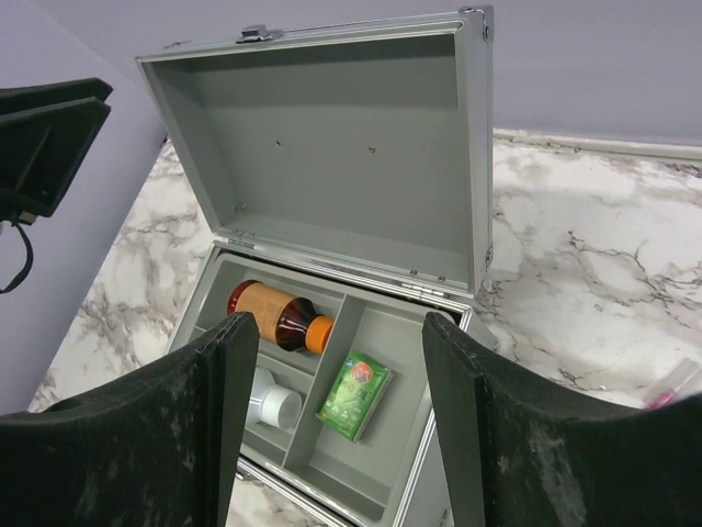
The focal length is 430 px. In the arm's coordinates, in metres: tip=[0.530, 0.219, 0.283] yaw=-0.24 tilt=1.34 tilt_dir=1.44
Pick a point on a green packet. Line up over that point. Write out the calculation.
Green packet: at (362, 381)
Going straight down, the gripper lands at: (485, 409)
Gap right in the picture ≈ -0.068 m
Gap up in the picture ≈ 0.014 m
Picture right, in the arm's axes = (cos(yaw), sin(yaw)) = (cos(-0.24), sin(-0.24)) = (0.971, -0.238)
Picture up, in the arm's axes = (-sin(yaw), cos(yaw)) = (0.238, 0.971)
Move = gap right × picture right + gap up × picture up = -0.068 × (0.971, -0.238) + 0.014 × (0.238, 0.971) = (-0.063, 0.030) m
New position = tip + move = (0.530, 0.219) + (-0.063, 0.030) = (0.467, 0.249) m
Distance to move = √((-0.063)² + 0.030²) = 0.070 m
Lined up before moving (within 0.02 m)? 0.070 ≥ 0.02, so no
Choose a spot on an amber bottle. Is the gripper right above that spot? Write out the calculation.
Amber bottle: at (289, 321)
Going straight down, the gripper lands at: (485, 409)
Gap right in the picture ≈ -0.122 m
Gap up in the picture ≈ 0.063 m
Picture right, in the arm's axes = (cos(yaw), sin(yaw)) = (cos(-0.24), sin(-0.24)) = (0.971, -0.238)
Picture up, in the arm's axes = (-sin(yaw), cos(yaw)) = (0.238, 0.971)
Move = gap right × picture right + gap up × picture up = -0.122 × (0.971, -0.238) + 0.063 × (0.238, 0.971) = (-0.103, 0.090) m
New position = tip + move = (0.530, 0.219) + (-0.103, 0.090) = (0.427, 0.309) m
Distance to move = √((-0.103)² + 0.090²) = 0.137 m
Lined up (within 0.02 m)? 0.137 ≥ 0.02, so no
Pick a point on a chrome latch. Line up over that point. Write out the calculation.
Chrome latch: at (255, 33)
Going straight down, the gripper lands at: (485, 409)
Gap right in the picture ≈ -0.055 m
Gap up in the picture ≈ 0.181 m
Picture right, in the arm's axes = (cos(yaw), sin(yaw)) = (cos(-0.24), sin(-0.24)) = (0.971, -0.238)
Picture up, in the arm's axes = (-sin(yaw), cos(yaw)) = (0.238, 0.971)
Move = gap right × picture right + gap up × picture up = -0.055 × (0.971, -0.238) + 0.181 × (0.238, 0.971) = (-0.010, 0.189) m
New position = tip + move = (0.530, 0.219) + (-0.010, 0.189) = (0.520, 0.408) m
Distance to move = √((-0.010)² + 0.189²) = 0.189 m
Lined up before moving (within 0.02 m)? 0.189 ≥ 0.02, so no
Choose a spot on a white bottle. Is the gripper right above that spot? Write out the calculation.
White bottle: at (274, 405)
Going straight down, the gripper lands at: (485, 409)
Gap right in the picture ≈ -0.132 m
Gap up in the picture ≈ -0.002 m
Picture right, in the arm's axes = (cos(yaw), sin(yaw)) = (cos(-0.24), sin(-0.24)) = (0.971, -0.238)
Picture up, in the arm's axes = (-sin(yaw), cos(yaw)) = (0.238, 0.971)
Move = gap right × picture right + gap up × picture up = -0.132 × (0.971, -0.238) + (-0.002) × (0.238, 0.971) = (-0.129, 0.029) m
New position = tip + move = (0.530, 0.219) + (-0.129, 0.029) = (0.401, 0.248) m
Distance to move = √((-0.129)² + 0.029²) = 0.132 m
Lined up (within 0.02 m)? 0.132 ≥ 0.02, so no
